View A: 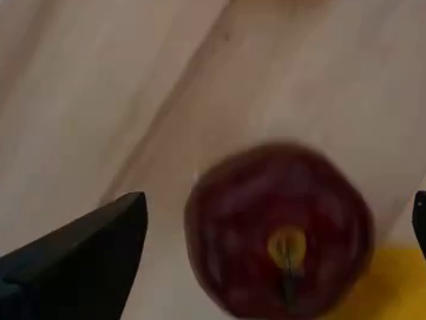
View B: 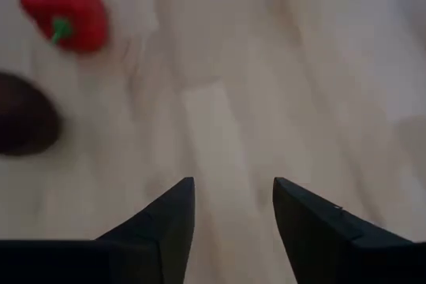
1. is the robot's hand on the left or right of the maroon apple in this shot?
right
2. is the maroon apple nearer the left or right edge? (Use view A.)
right
